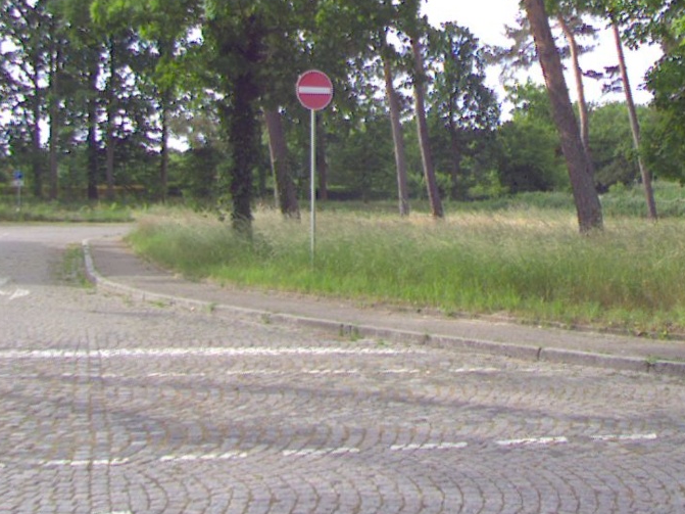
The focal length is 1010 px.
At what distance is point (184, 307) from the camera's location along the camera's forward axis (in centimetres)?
1473

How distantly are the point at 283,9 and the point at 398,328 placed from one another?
9524 millimetres

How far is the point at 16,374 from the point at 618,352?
5.74 meters

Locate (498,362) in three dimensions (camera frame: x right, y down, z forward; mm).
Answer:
(1560, 996, 10041)

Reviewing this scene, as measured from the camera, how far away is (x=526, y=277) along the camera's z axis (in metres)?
12.8

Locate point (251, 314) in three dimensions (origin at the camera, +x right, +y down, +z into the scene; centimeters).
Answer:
(-119, 73, 1357)

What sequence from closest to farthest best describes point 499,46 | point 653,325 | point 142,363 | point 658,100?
1. point 142,363
2. point 653,325
3. point 658,100
4. point 499,46

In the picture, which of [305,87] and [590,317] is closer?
[590,317]

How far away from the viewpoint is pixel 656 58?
2350cm

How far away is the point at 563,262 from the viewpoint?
12.4m

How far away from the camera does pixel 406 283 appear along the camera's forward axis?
14.0 meters

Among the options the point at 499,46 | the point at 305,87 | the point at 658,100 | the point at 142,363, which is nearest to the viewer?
the point at 142,363

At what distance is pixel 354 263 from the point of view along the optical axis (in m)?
14.9

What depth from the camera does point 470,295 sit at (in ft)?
42.8

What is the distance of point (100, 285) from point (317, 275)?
16.4ft

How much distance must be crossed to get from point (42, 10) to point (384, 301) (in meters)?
10.8

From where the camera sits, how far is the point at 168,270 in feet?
64.2

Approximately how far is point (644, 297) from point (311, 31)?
10829 millimetres

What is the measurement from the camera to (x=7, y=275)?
19889mm

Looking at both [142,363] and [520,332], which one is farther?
[520,332]

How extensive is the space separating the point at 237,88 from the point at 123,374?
1249 centimetres

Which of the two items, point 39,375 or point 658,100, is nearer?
point 39,375

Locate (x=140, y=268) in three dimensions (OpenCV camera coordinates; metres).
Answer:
(-4.08, 0.21, 20.68)
